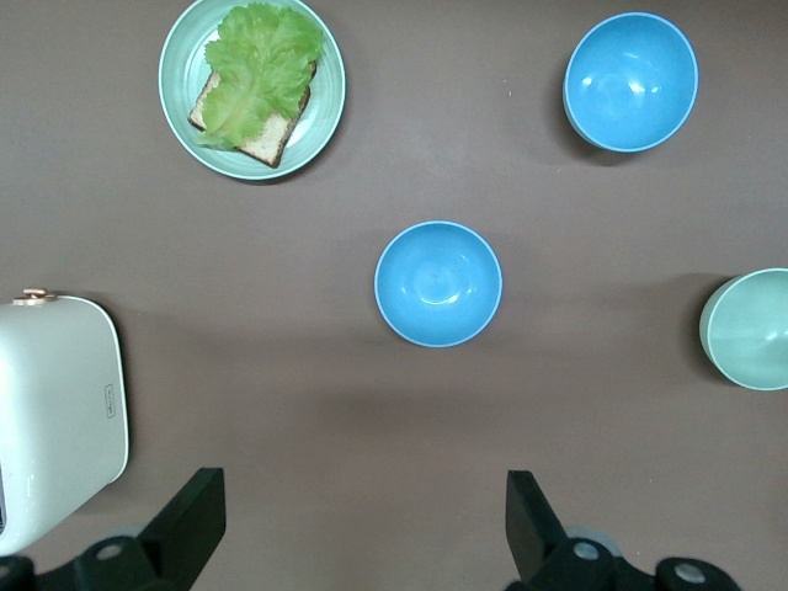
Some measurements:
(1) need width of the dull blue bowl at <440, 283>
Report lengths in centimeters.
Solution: roughly 13.5 centimeters
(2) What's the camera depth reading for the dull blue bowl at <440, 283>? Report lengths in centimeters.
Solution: roughly 53.6 centimeters
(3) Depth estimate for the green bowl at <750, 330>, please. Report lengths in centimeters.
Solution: roughly 54.6 centimeters
